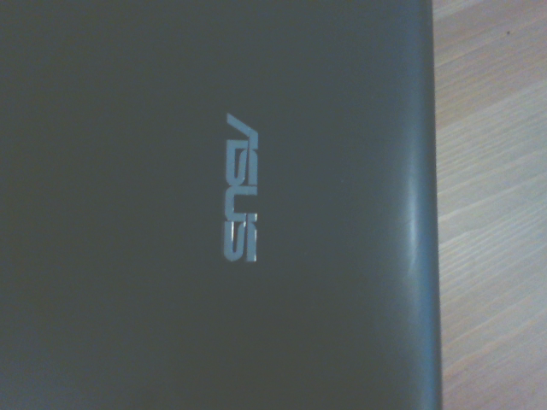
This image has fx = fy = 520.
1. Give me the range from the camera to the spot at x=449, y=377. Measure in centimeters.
21.5 cm
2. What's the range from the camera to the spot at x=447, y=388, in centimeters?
21.3 cm
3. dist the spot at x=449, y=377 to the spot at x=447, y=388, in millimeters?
4 mm
